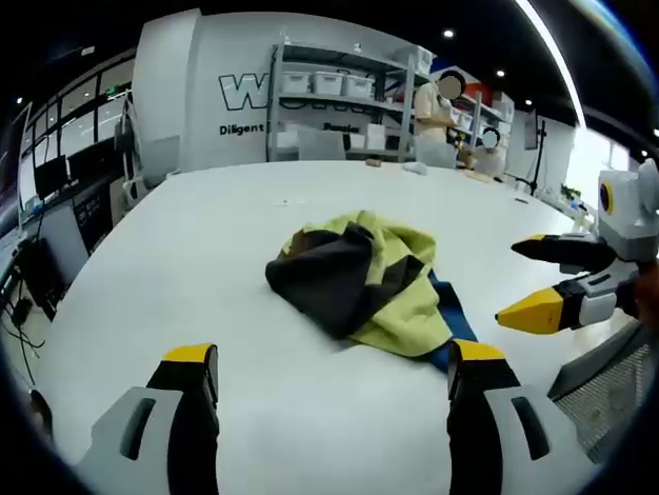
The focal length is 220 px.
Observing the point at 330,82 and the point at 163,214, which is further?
the point at 330,82

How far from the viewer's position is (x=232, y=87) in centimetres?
186.9

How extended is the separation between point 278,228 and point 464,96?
3.76 meters

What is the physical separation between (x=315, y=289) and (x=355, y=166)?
34.78 inches

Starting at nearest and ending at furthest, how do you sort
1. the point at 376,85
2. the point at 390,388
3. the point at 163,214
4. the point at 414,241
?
the point at 390,388 < the point at 414,241 < the point at 163,214 < the point at 376,85

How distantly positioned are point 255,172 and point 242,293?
696 mm

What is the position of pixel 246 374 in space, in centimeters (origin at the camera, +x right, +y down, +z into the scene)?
(-7.4, 11.2, 16.5)

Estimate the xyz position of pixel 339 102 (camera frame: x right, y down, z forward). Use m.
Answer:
(0.111, -1.798, 2.360)

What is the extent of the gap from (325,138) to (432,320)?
198.1 centimetres

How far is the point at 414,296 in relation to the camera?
0.731 ft

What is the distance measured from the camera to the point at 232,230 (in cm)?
39.1

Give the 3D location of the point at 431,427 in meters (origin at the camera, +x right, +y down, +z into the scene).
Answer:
(0.081, 0.147, 0.124)

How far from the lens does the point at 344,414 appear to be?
0.14 metres

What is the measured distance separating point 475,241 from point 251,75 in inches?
107.42

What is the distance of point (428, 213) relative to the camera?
1.744ft

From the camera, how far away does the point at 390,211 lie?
20.43 inches

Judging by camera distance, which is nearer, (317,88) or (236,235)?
(236,235)

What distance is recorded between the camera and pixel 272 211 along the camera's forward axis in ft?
1.56

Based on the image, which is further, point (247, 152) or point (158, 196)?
point (247, 152)

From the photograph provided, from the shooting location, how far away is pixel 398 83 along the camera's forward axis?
245.7 cm

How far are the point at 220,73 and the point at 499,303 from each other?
291.7 centimetres

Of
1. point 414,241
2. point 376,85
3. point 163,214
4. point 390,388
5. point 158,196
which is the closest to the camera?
point 390,388

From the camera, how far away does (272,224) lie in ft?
1.37
